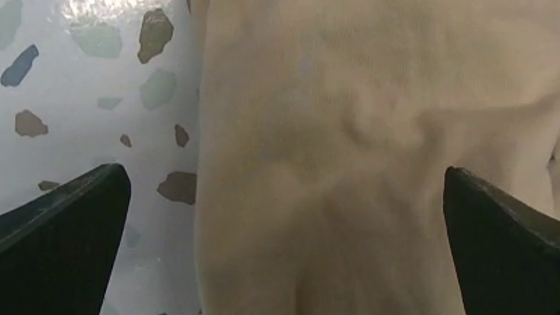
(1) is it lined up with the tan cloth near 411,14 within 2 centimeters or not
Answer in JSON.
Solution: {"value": false}
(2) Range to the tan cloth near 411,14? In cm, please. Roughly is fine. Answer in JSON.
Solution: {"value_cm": 18}
